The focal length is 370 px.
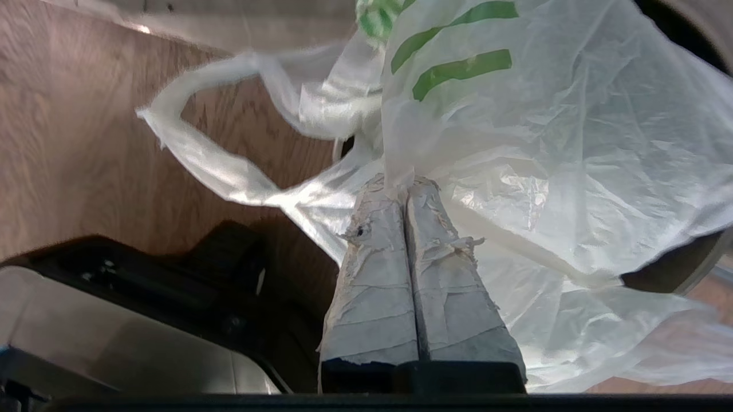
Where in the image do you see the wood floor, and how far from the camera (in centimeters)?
[69, 143], 59.5 centimeters

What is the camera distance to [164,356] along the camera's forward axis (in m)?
0.334

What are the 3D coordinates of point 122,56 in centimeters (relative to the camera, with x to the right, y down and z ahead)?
(-35.6, -22.0, 53.1)

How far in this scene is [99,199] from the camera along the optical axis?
25.42 inches

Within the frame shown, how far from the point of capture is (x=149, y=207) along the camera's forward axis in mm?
636

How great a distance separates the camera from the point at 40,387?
36.8 cm

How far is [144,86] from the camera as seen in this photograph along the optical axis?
0.538 meters

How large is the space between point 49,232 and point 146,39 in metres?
0.429

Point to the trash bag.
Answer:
[515,171]

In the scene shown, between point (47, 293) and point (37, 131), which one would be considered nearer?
point (47, 293)

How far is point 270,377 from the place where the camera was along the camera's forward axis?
1.063 ft

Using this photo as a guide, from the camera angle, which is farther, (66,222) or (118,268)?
(66,222)

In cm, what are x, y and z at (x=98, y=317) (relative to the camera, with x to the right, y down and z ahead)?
(-24.9, 10.1, 33.7)

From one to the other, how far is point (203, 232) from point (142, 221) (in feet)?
0.401

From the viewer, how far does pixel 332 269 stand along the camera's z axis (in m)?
0.587

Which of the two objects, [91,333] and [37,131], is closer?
[91,333]

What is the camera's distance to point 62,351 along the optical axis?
1.154 feet

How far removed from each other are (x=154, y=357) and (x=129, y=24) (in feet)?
1.508

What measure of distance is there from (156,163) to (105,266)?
0.269m
